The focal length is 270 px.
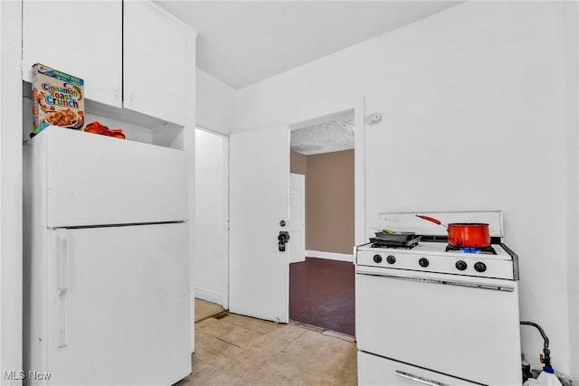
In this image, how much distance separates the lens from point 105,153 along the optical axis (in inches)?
59.3

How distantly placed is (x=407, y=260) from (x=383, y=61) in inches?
70.8

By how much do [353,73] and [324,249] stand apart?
15.5 feet

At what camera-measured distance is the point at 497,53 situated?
6.37 ft

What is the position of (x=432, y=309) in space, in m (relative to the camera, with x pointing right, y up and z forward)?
(0.79, -0.64, 1.49)

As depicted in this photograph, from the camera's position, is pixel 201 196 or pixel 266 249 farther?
pixel 201 196

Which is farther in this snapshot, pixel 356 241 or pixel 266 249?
pixel 266 249

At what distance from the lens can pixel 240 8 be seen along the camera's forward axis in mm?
2113

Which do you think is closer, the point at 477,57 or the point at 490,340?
the point at 490,340

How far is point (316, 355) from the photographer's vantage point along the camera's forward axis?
2248 mm

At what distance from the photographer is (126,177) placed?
1.60 meters

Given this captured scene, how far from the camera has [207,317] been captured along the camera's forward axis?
3064 millimetres

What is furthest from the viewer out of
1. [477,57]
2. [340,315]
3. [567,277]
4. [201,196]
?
[201,196]

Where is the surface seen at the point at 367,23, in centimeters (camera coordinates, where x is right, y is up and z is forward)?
(66, 144, 230)

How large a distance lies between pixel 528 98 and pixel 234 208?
2.81 meters

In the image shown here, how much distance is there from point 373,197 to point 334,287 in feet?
7.26

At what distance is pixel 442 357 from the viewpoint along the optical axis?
1456 mm

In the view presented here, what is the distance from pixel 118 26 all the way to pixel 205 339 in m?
2.61

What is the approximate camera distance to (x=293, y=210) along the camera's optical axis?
20.4 feet

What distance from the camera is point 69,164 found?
137 centimetres

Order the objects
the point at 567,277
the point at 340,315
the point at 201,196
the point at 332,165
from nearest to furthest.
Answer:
the point at 567,277 → the point at 340,315 → the point at 201,196 → the point at 332,165

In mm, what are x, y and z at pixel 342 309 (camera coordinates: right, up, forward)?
(637, -1405, 3271)

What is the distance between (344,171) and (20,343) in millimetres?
5821
